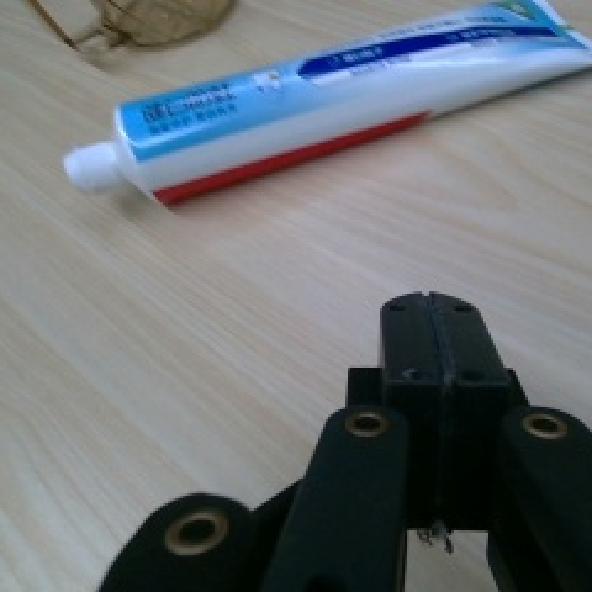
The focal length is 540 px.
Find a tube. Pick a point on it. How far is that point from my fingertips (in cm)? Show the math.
Where the fingertips would meet: at (414, 327), depth ≈ 11.2 cm
Tube: at (344, 94), depth ≈ 19.5 cm
Forward = object depth − fingertip depth = 19.5 − 11.2 = 8.3 cm
Right of the fingertips ≈ -1.9 cm
Down from the fingertips ≈ -8.0 cm
Total distance = √(forward² + right² + down²) = √(8.3² + (-1.9)² + (-8.0)²) = 11.7 cm
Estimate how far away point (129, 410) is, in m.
0.165
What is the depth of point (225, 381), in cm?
16.6
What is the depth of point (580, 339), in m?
0.156
